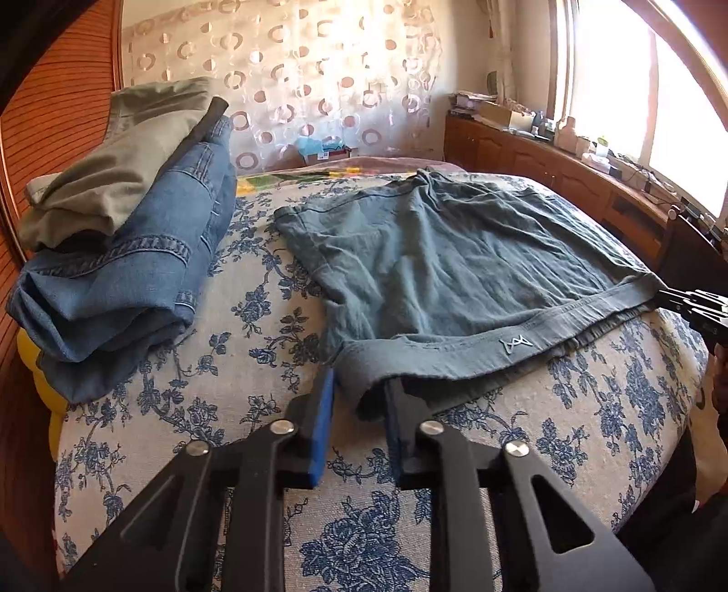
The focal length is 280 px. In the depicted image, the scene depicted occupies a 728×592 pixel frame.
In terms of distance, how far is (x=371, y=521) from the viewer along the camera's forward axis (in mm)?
98

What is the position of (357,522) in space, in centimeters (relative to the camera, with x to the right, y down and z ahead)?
(0.0, 9.3, 9.7)

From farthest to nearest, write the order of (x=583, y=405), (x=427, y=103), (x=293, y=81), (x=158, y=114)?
(x=427, y=103) > (x=293, y=81) > (x=158, y=114) > (x=583, y=405)

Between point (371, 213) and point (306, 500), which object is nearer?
point (306, 500)

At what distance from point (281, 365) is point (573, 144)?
193.4cm

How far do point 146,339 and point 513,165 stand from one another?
6.301ft

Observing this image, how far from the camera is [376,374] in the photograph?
11.3 centimetres

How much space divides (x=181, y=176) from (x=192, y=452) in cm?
19.2

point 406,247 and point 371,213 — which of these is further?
point 371,213

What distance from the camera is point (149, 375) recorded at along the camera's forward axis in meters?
0.15

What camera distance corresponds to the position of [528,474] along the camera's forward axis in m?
0.05

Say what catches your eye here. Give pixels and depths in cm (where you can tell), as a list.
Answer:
- blue-flowered bed cover (255,410): 13.7 cm
- wooden wall (41,128)

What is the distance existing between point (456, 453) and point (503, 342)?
0.343 feet

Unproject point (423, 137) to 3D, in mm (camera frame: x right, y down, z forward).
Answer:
(535, -1361, 1921)

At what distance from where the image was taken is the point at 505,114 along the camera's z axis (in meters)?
1.33

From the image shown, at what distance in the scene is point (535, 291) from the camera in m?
0.19

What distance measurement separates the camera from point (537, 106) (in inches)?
52.00

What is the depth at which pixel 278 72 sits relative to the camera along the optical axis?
135.4cm
